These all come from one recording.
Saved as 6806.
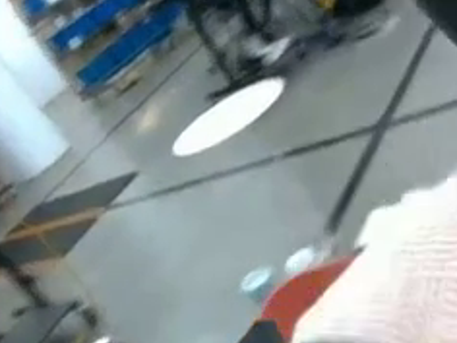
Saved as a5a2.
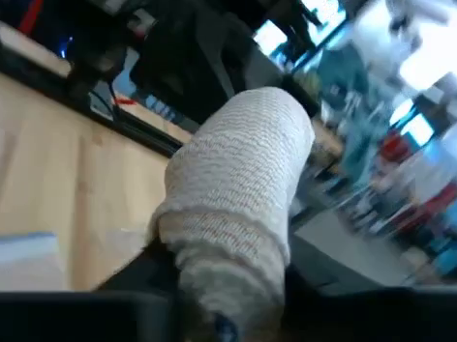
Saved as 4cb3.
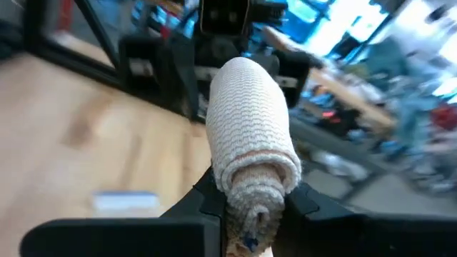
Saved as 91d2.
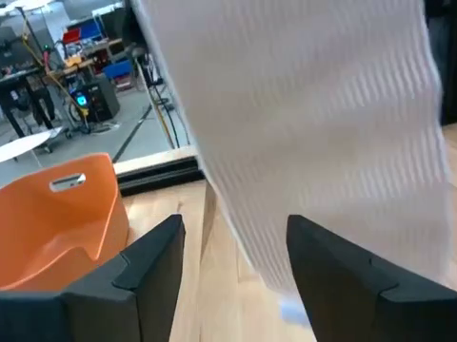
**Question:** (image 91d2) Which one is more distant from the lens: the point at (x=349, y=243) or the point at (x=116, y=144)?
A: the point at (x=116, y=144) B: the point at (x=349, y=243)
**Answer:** A

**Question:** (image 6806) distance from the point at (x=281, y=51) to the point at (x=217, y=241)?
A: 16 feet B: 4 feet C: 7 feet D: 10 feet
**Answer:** C

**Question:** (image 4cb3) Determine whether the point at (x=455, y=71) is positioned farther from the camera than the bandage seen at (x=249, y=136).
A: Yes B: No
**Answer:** A

